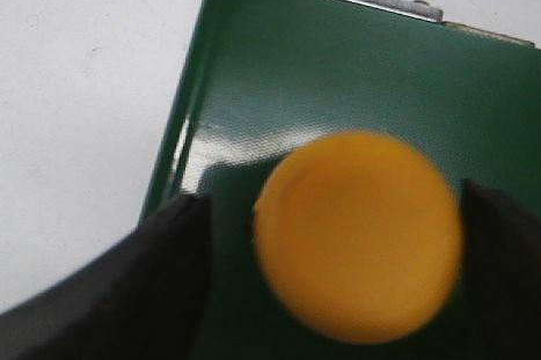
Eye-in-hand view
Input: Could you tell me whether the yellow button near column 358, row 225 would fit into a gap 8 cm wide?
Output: Yep
